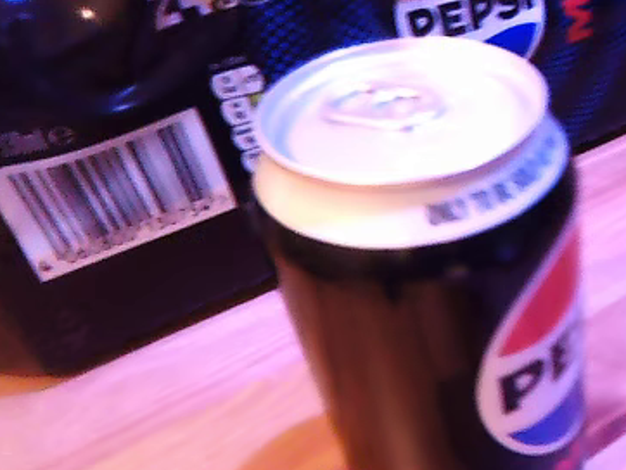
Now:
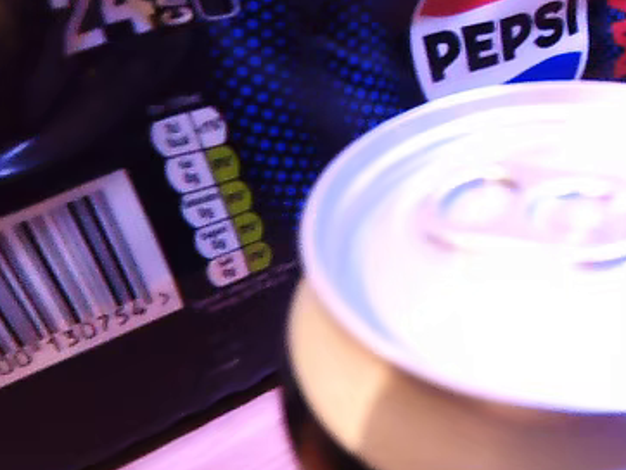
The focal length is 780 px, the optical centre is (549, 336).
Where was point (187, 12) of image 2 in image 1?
[235, 0]
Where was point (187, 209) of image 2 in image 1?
[237, 137]
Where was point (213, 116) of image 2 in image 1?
[253, 72]
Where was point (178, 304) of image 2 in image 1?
[233, 205]
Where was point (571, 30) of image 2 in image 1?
[528, 5]
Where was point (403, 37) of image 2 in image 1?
[390, 13]
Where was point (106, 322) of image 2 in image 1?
[183, 213]
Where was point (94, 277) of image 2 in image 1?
[175, 181]
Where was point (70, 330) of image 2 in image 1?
[159, 218]
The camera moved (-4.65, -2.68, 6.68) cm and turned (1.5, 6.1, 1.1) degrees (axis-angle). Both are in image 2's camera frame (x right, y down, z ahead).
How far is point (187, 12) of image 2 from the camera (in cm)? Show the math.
Match in image 1: (235, 0)
Lens distortion: small
With the camera's turn undone = (235, 0) rotated by (-1.5, -6.1, -1.1) degrees = (131, 15)
Disparity in x = 131 - 187 = -56 px
Pixels from centre = 131 - 549 = -418 px
Depth = (focal length * move right - pixels from centre * move ahead) / disparity = (780 * (-4.65) - (-418) * 6.68) / (-56) = (-3627 - (-2792.24)) / (-56) = -834.76 / (-56) = 14.9 cm
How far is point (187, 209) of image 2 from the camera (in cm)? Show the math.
Match in image 1: (237, 137)
Lens distortion: small
With the camera's turn undone = (237, 137) rotated by (-1.5, -6.1, -1.1) degrees = (135, 156)
Disparity in y = 156 - 209 = -53 px
Pixels from centre = 156 - 336 = -180 px
Depth = (focal length * move down - pixels from centre * move ahead) / disparity = (780 * (-2.68) - (-180) * 6.68) / (-53) = (-2090.4 - (-1202.4)) / (-53) = -888 / (-53) = 16.8 cm
